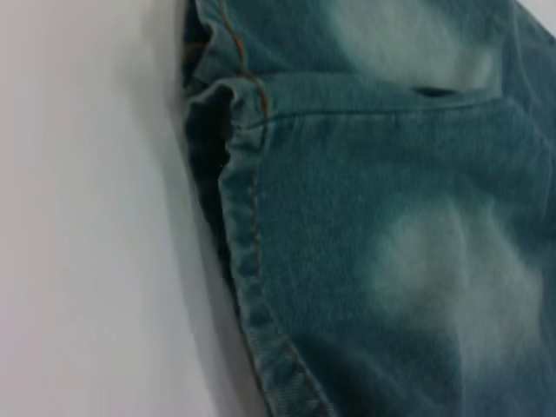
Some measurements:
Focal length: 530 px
Operator: Which is further off, the surface at (284, 115) or the surface at (55, 118)?
Robot: the surface at (284, 115)
Operator: Which is further off, the surface at (34, 143) or the surface at (479, 184)?
Robot: the surface at (479, 184)
Operator: What is the distance between the camera and the surface at (69, 284)?
Robot: 15.5 centimetres
